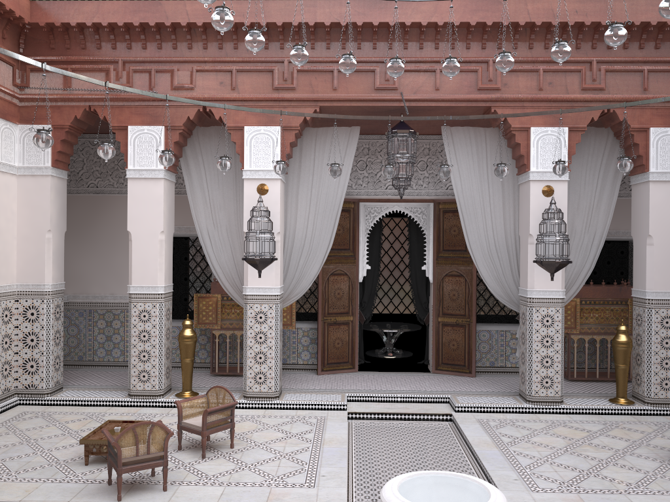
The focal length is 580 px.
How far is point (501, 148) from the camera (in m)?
3.19
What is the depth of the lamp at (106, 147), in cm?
267.9
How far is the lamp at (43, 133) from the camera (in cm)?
241.2
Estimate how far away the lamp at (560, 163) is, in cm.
312.5
